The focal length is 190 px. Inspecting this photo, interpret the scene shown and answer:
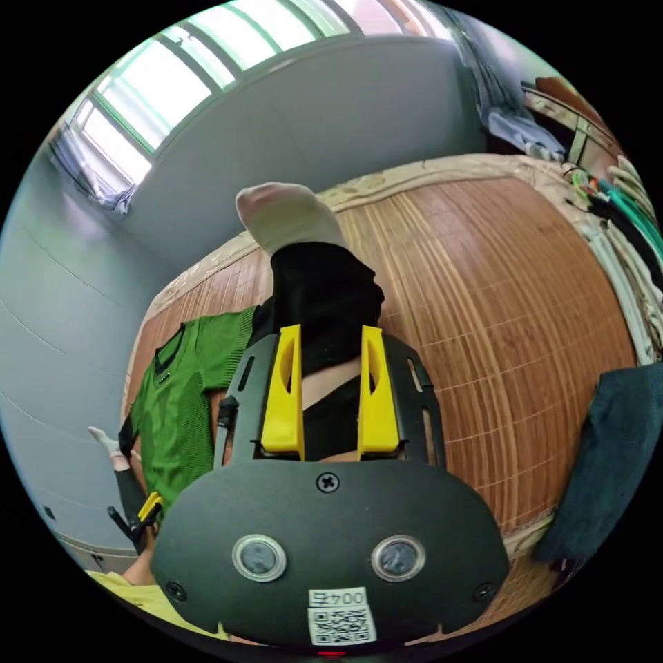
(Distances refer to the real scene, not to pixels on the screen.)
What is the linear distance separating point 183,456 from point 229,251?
0.68m

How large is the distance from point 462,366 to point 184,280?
1076mm

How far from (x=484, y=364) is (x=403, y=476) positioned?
0.24 m

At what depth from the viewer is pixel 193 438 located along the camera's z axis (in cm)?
35.8

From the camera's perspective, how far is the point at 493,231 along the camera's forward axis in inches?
10.45

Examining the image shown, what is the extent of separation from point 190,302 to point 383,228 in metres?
0.70

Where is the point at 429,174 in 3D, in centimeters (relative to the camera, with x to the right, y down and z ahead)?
(27.0, -45.1, 38.3)

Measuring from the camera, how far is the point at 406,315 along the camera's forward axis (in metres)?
0.28

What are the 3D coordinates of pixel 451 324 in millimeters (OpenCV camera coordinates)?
(170, -17, 246)

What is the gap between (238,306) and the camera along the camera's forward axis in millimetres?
454

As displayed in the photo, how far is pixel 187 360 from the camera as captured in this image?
1.512 feet

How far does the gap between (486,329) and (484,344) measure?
23mm

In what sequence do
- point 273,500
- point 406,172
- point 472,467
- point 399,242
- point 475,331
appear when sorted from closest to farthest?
point 273,500
point 472,467
point 475,331
point 399,242
point 406,172

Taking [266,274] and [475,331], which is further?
[266,274]

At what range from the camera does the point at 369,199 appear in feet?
1.40

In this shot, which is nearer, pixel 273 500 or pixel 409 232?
pixel 273 500

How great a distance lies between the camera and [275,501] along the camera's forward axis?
4.0cm

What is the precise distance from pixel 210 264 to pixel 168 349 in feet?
1.20

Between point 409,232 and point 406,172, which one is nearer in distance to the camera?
point 409,232

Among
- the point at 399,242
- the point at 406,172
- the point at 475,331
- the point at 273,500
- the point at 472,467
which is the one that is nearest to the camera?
the point at 273,500

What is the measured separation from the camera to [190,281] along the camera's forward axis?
69.0 centimetres

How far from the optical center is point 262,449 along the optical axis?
6.1 cm

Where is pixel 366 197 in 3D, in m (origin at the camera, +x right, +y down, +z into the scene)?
(0.089, -0.373, 0.435)
